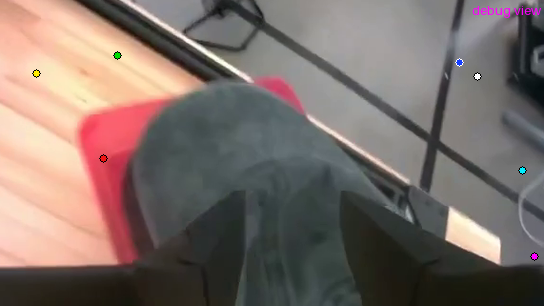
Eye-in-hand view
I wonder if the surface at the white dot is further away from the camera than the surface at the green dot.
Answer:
yep
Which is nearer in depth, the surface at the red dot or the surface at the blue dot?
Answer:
the surface at the red dot
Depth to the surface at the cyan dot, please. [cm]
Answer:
about 194.6 cm
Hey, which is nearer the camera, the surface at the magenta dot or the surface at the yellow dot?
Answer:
the surface at the yellow dot
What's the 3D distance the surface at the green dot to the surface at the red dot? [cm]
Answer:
about 14.7 cm
